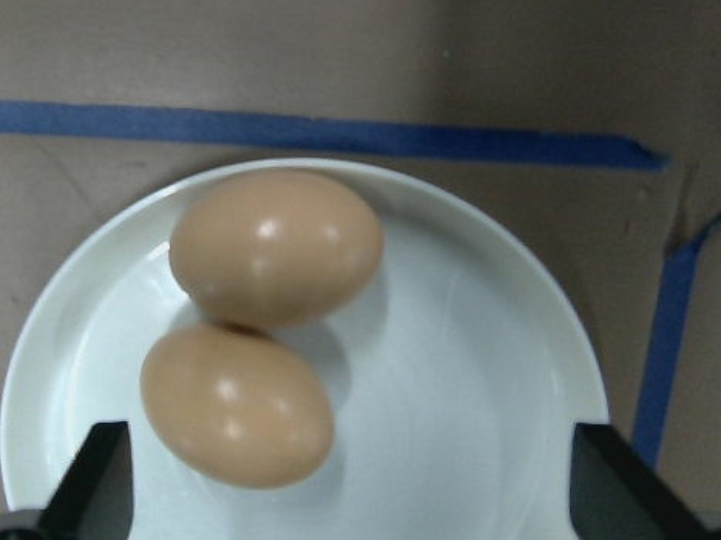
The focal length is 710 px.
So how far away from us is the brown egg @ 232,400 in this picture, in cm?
About 18.7 centimeters.
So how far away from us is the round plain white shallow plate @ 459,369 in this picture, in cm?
About 21.8 centimeters.
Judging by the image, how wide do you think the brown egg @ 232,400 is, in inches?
About 1.5 inches.
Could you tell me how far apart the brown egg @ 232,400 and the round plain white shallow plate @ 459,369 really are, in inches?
About 2.9 inches.
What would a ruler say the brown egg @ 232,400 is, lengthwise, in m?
About 0.057 meters.
